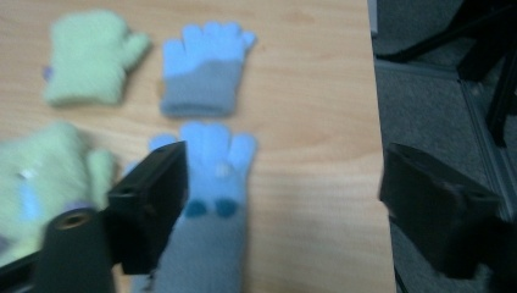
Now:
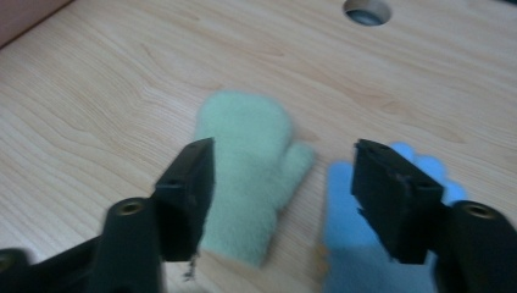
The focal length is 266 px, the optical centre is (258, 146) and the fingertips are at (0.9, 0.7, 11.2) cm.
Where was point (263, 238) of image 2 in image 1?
[116, 83]
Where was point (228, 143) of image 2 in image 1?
[77, 40]
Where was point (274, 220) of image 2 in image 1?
[123, 75]
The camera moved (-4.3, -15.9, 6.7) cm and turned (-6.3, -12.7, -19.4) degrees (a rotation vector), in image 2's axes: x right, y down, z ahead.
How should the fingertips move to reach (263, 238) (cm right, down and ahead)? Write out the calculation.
In image 1: (116, 83)
Lens distortion: small
Without the rotation = (116, 83) rotated by (6.3, 12.7, 19.4) degrees = (211, 25)
Parallax in y = 25 - 238 = -213 px
Pixels from centre = 25 - 146 = -121 px
Depth = (focal length × move down - pixels from centre × move ahead) / parallax = (266 × (-15.9) - (-121) × 6.7) / (-213) = (-4229.4 - (-810.7)) / (-213) = -3418.7 / (-213) = 16.1 cm
Right of the camera = (x - centre x) × depth / focal length = (263 - 258) × 16.1 / 266 = 0.3 cm
Down from the camera = (y - centre y) × depth / focal length = (238 - 146) × 16.1 / 266 = 5.6 cm
From the fingertips = (right, down, depth) - fingertips = (0.3, 5.6, 16.1) - (0.9, 0.7, 11.2) = (-0.6, 4.9, 4.9) cm
Would the fingertips close on that exact spot? no
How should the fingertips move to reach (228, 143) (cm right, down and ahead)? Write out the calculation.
In image 1: (77, 40)
Lens distortion: small
Without the rotation = (77, 40) rotated by (6.3, 12.7, 19.4) degrees = (190, -26)
Parallax in y = -26 - 143 = -169 px
Pixels from centre = -26 - 146 = -172 px
Depth = (focal length × move down - pixels from centre × move ahead) / parallax = (266 × (-15.9) - (-172) × 6.7) / (-169) = (-4229.4 - (-1152.4)) / (-169) = -3077 / (-169) = 18.2 cm
Right of the camera = (x - centre x) × depth / focal length = (228 - 258) × 18.2 / 266 = -2.1 cm
Down from the camera = (y - centre y) × depth / focal length = (143 - 146) × 18.2 / 266 = -0.2 cm
From the fingertips = (right, down, depth) - fingertips = (-2.1, -0.2, 18.2) - (0.9, 0.7, 11.2) = (-3.0, -0.9, 7.0) cm
Would the fingertips close on that exact spot? no
